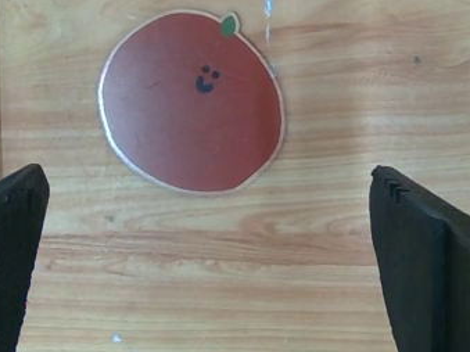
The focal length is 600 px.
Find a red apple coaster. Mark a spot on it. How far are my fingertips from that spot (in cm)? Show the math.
Where the fingertips would meet: at (208, 184), depth ≈ 14.9 cm
Red apple coaster: at (192, 99), depth ≈ 27.6 cm
Ahead = object depth - fingertip depth = 27.6 - 14.9 = 12.7 cm
Right of the fingertips ≈ -1.3 cm
Down from the fingertips ≈ -2.3 cm
Distance = √(ahead² + right² + down²) = √(12.7² + (-1.3)² + (-2.3)²) = 13.0 cm
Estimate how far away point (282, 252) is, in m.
0.28
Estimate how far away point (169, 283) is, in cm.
28.2
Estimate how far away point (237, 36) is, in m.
0.27
